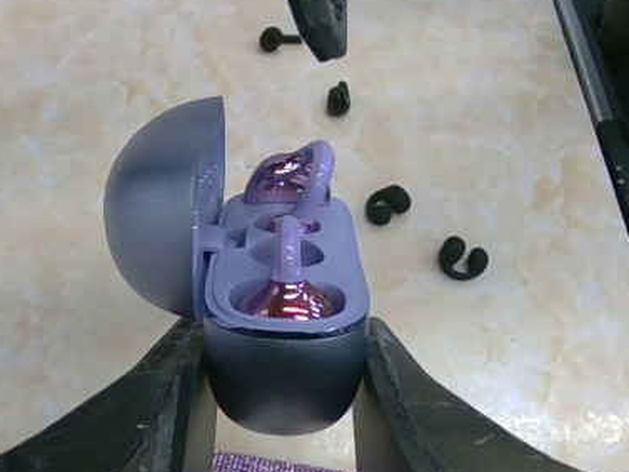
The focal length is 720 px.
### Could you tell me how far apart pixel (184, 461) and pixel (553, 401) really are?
around 12.4 in

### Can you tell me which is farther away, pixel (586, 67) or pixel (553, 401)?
pixel (586, 67)

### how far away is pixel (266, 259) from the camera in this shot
around 4.9 in

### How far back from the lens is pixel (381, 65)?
around 19.7 in

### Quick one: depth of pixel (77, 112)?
around 18.5 in

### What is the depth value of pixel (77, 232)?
around 16.4 in

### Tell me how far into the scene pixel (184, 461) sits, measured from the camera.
around 3.4 in

